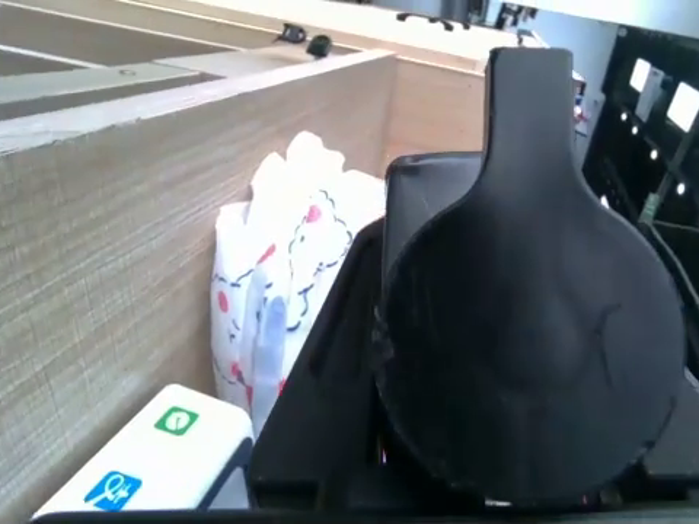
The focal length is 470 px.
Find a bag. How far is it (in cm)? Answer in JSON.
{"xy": [284, 233], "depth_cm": 30.7}
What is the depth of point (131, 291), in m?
0.233
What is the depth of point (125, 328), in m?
0.234
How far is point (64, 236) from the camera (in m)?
0.184
